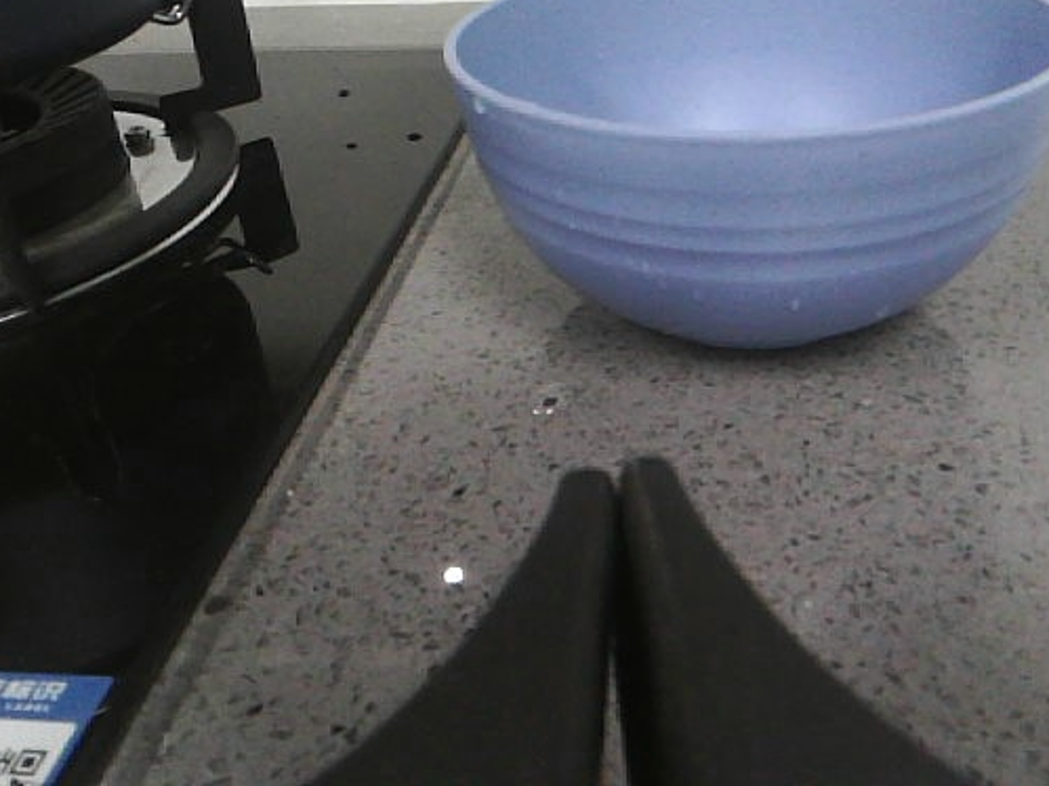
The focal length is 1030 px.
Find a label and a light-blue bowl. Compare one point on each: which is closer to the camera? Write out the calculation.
Label: at (9, 711), depth ≈ 16.6 cm
Light-blue bowl: at (764, 135), depth ≈ 19.2 cm
Depths: 16.6 < 19.2
Closer: label
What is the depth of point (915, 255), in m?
0.21
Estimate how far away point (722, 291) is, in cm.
22.2
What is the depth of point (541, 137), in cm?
21.1
